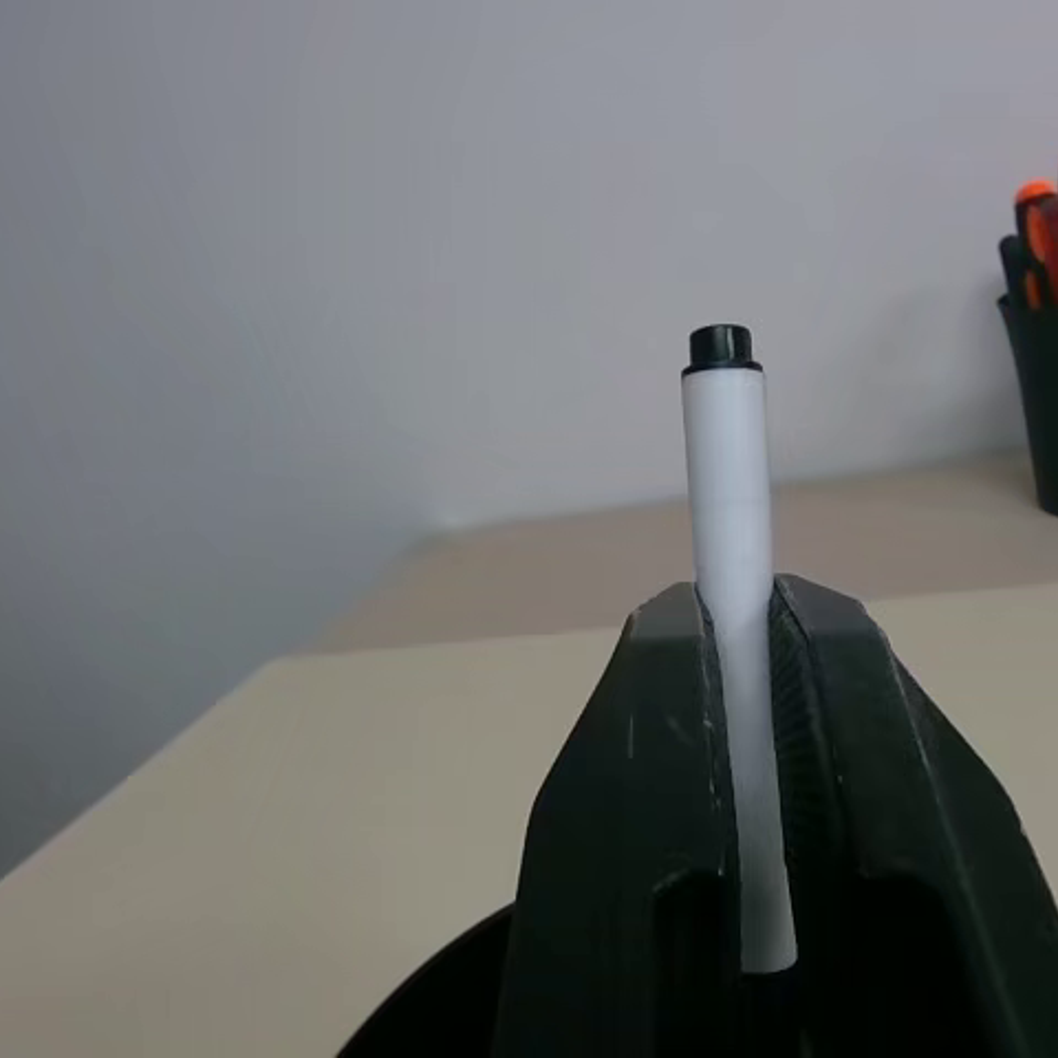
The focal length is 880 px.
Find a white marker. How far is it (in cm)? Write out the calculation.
Pixel: (724, 384)
Edge pixels: (719, 327), (755, 970)
Span in the image = √((755 − 719)² + (970 − 327)²) = 644 px
Physical span ≈ 6.7 cm
Distance = focal length × physical span ÷ span in the image = 880 × 6.7 ÷ 644 = 9.2 cm
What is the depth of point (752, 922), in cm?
8.7
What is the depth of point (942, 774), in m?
0.064
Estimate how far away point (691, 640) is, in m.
0.079
